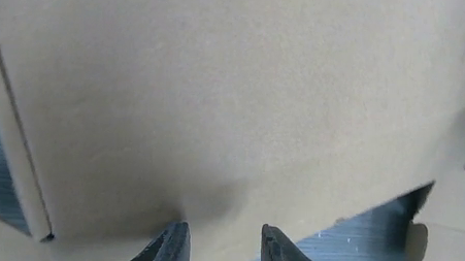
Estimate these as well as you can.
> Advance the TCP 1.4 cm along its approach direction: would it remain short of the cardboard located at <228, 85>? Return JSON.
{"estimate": true}
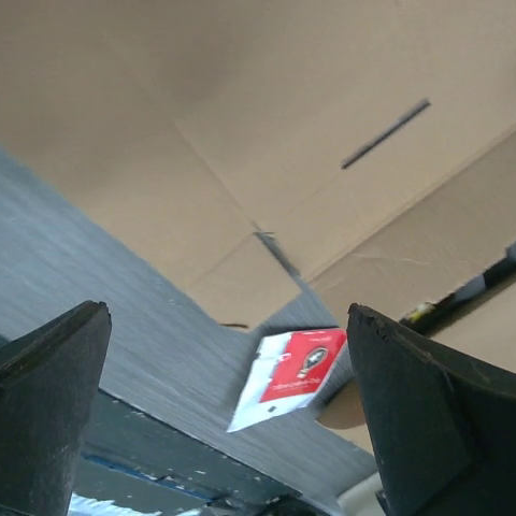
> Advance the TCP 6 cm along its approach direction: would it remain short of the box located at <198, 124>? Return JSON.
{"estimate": true}
